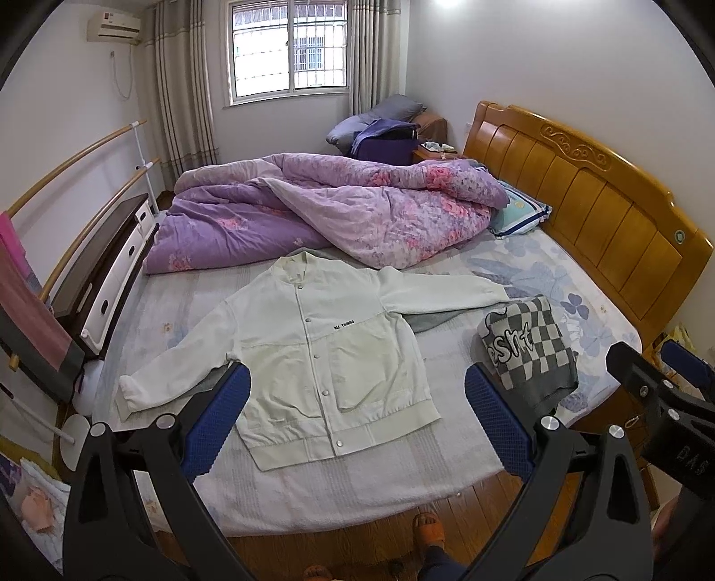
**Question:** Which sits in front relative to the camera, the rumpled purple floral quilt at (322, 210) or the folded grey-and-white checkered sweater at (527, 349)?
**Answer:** The folded grey-and-white checkered sweater.

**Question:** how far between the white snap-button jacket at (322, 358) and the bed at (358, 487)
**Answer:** 13.7 in.

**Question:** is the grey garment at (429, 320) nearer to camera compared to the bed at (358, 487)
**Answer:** No.

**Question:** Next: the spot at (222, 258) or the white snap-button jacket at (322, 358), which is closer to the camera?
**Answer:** The white snap-button jacket at (322, 358).

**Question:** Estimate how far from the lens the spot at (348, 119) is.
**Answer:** 101.2 in.

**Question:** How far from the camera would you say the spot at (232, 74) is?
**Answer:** 85.1 in.

